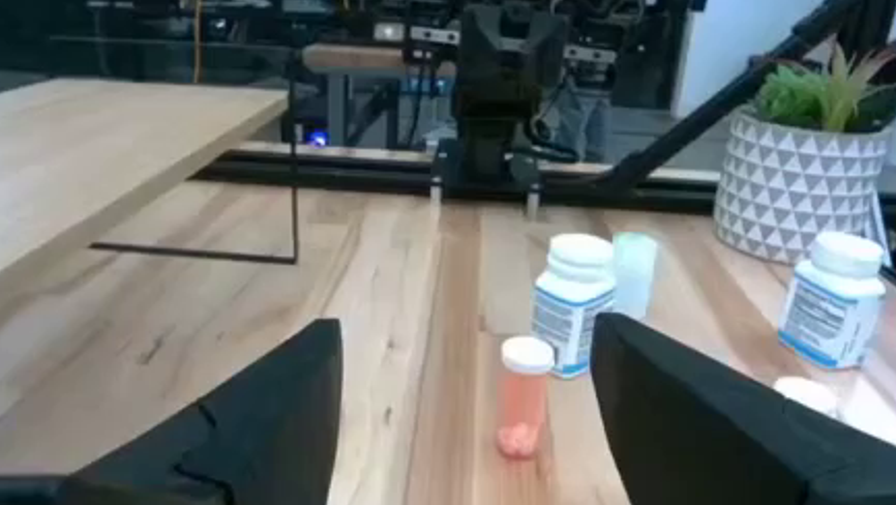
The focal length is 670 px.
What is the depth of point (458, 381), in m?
0.422
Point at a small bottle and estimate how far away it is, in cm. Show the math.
Pixel: (528, 354)
Opposite edges: (522, 459), (528, 337)
Size in the image = sqrt((528 - 522)^2 + (459 - 337)^2) = 122 px
Actual size ≈ 6.7 cm
Distance = focal length * actual size / size in the image = 670 * 6.7 / 122 = 36.8 cm
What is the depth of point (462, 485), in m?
0.338
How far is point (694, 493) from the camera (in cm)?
7.5
